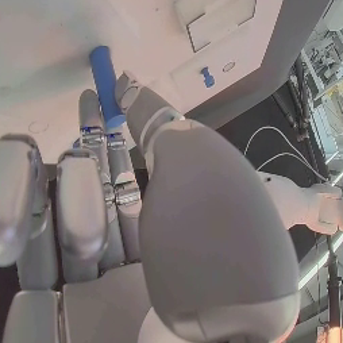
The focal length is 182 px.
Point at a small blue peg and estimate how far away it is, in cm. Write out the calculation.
Pixel: (103, 86)
Edges: (97, 46), (115, 125)
Size in pixels = sqrt((115 - 97)^2 + (125 - 46)^2) = 81 px
Physical size: about 5.6 cm
Depth = focal length * physical size / size in pixels = 182 * 5.6 / 81 = 12.6 cm
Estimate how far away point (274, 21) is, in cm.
19.9
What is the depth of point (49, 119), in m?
0.186
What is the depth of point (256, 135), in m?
0.710
